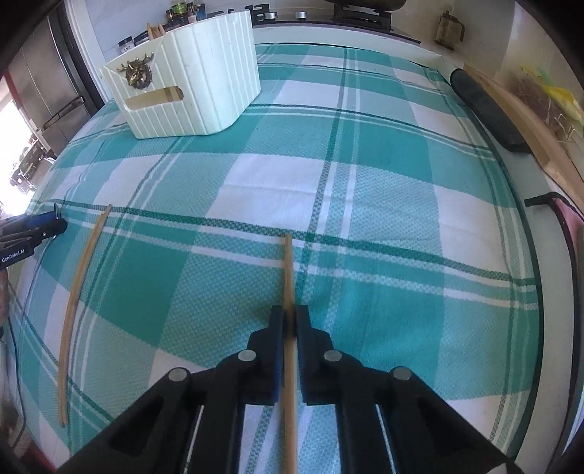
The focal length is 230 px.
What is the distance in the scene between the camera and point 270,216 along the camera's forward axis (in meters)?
0.15

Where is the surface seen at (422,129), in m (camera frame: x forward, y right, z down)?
(0.194, 0.154, -0.141)

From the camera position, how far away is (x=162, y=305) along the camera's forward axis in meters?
0.13

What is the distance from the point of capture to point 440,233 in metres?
0.14

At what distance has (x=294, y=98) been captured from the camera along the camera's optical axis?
226 millimetres

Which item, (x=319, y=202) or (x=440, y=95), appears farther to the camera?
(x=440, y=95)

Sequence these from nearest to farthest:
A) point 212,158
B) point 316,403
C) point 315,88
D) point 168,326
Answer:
point 316,403
point 168,326
point 212,158
point 315,88

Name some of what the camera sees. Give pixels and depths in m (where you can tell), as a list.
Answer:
- wooden chopstick (288, 276): 0.133 m
- dark bar (489, 109)

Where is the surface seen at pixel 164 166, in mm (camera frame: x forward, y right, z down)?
(187, -123, -85)

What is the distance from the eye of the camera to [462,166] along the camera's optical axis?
16.7 centimetres

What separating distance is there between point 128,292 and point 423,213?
23.1 centimetres

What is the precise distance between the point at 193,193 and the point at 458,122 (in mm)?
343

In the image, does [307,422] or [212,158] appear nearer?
[307,422]

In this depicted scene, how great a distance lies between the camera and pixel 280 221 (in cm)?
15.2

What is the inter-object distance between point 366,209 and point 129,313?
0.616 feet

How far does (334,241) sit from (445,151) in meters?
0.17

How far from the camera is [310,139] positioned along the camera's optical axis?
18.7 centimetres

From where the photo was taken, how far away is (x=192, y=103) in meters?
0.16
